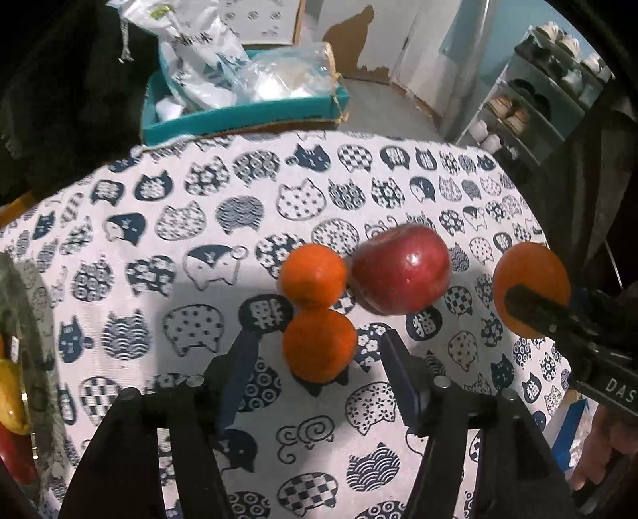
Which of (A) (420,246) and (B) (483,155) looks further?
(B) (483,155)

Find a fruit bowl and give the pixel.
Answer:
(24,319)

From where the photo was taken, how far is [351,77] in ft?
4.073

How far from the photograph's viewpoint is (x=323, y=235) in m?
0.202

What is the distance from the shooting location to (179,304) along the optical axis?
14.8 centimetres

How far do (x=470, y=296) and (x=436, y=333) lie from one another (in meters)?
0.064

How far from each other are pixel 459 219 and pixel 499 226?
0.078 metres

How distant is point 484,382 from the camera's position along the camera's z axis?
16.8 centimetres

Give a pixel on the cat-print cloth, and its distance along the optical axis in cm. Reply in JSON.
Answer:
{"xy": [168, 248], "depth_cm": 16.1}

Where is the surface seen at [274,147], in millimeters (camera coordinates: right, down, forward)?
(-40, -114, 206)

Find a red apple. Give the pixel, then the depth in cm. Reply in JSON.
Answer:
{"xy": [401, 268], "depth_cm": 14.0}

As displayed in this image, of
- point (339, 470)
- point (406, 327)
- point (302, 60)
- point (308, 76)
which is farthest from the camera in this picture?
point (308, 76)

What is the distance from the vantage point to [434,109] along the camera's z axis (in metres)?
1.208

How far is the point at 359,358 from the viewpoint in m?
0.168

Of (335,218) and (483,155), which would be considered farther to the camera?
(483,155)

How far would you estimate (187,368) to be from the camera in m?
0.131

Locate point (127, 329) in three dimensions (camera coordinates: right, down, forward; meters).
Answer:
(-0.127, 0.040, 0.123)

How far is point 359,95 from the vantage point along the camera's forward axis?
1.135m

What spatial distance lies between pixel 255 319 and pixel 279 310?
0.059ft

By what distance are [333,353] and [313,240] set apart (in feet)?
0.326
